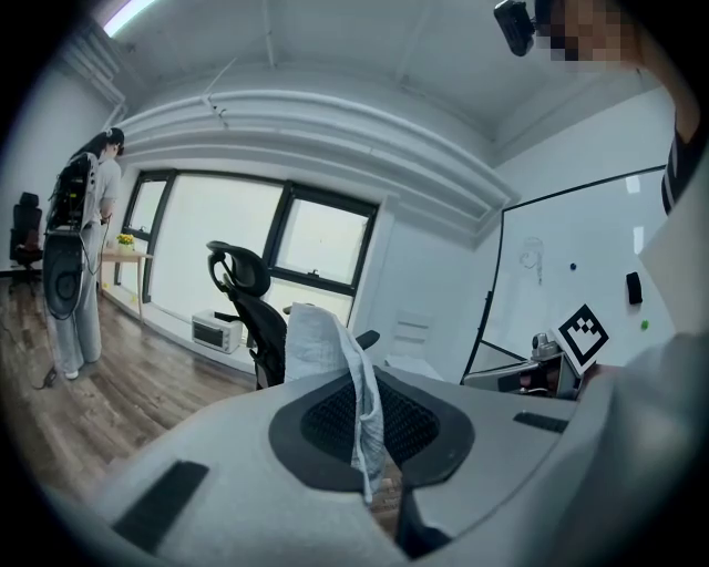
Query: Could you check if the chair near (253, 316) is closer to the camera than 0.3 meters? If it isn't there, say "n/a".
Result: No
